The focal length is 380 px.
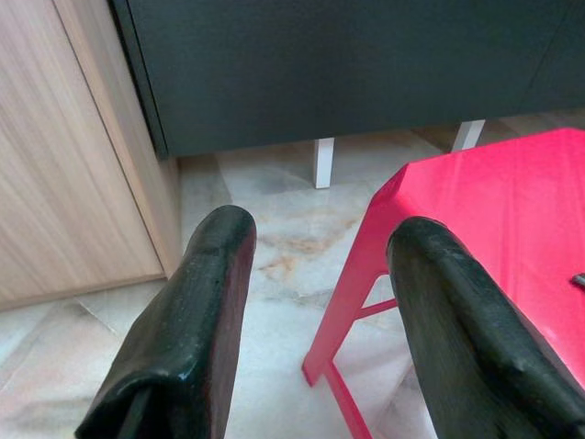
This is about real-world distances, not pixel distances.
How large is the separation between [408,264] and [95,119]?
444 mm

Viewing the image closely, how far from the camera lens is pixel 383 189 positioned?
32.2 cm

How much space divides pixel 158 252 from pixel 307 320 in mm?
295

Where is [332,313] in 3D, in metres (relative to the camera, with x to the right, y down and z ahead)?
(0.049, 0.115, 0.457)

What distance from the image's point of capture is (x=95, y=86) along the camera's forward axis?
0.402 meters

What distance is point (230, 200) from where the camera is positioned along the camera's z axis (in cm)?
91.5

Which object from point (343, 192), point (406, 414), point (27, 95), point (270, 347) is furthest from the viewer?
point (343, 192)

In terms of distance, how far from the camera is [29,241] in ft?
1.752

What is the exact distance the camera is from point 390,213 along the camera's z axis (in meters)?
0.294

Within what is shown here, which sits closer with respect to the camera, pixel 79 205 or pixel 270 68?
pixel 79 205

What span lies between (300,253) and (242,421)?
0.344m

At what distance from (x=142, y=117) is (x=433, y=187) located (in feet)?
1.611

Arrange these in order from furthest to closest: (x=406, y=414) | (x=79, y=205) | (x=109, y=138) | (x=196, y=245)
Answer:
(x=406, y=414) → (x=79, y=205) → (x=109, y=138) → (x=196, y=245)

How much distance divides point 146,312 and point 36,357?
741mm

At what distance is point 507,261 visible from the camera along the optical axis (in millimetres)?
236

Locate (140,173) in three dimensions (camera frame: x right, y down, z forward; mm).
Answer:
(-213, -65, 523)

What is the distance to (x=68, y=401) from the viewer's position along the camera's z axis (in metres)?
0.590

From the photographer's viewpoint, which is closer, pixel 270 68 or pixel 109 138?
pixel 109 138

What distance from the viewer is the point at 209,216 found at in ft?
0.326

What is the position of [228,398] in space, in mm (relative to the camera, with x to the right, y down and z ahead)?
(-13, 36, 75)

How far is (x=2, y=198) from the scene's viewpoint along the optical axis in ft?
1.556

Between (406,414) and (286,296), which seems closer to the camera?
(406,414)

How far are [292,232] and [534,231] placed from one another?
614mm
